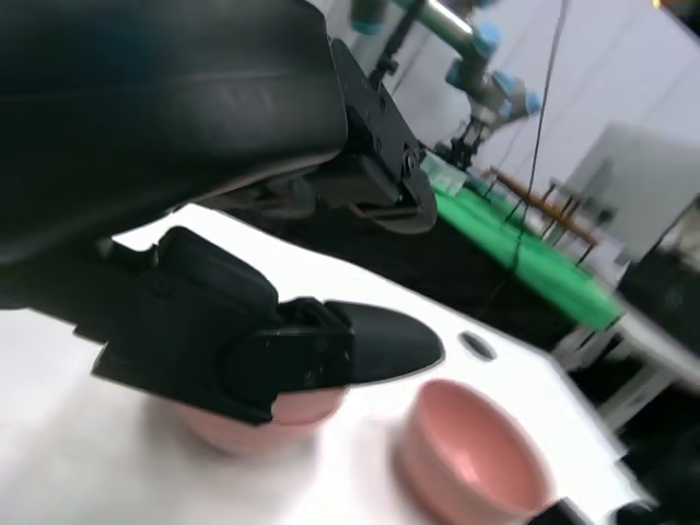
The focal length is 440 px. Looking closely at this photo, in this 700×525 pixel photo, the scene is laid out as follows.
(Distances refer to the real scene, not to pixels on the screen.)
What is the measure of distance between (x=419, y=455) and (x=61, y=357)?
24.3 cm

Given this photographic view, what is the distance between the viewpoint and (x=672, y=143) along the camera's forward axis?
1.402 m

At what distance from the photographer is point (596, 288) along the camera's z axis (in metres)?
1.165

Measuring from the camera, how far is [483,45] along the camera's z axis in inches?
47.27

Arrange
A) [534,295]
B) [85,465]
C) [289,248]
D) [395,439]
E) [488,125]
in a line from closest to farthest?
[85,465]
[395,439]
[289,248]
[534,295]
[488,125]

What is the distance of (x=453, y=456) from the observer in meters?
0.381

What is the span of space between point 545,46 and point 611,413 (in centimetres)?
150.7

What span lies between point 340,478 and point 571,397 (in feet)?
1.750

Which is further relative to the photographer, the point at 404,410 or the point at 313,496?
the point at 404,410

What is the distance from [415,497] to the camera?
32.8 cm

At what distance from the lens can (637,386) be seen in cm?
138.5

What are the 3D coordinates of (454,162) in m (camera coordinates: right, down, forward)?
(0.328, -0.332, 1.439)

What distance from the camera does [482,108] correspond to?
1.299 m

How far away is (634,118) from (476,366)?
2.051m

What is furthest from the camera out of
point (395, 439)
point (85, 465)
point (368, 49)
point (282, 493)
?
point (368, 49)

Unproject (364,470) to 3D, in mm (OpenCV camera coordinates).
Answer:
(7, 156, 323)

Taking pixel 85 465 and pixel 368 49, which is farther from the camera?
pixel 368 49

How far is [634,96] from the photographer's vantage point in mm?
2012

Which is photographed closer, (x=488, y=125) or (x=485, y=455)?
(x=485, y=455)

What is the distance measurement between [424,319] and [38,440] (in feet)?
1.591

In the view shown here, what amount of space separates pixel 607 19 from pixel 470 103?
1080 mm

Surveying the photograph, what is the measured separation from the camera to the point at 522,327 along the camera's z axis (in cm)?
108.2

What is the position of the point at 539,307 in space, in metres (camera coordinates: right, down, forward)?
(0.453, 0.112, 1.064)
